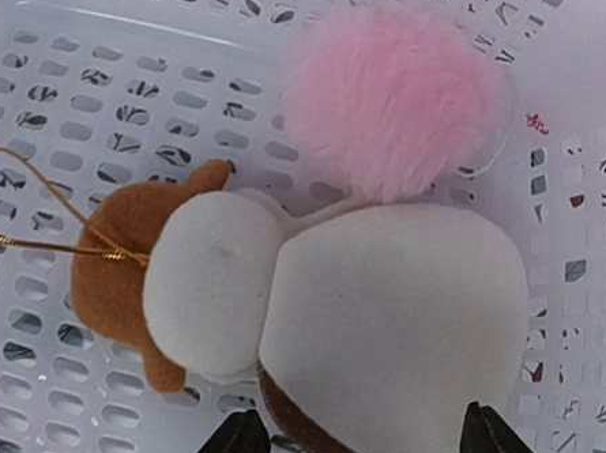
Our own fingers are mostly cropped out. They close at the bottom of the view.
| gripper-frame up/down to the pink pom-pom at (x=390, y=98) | 62 mm up |
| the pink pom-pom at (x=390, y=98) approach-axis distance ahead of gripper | 44 mm |
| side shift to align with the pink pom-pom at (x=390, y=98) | 7 mm right |
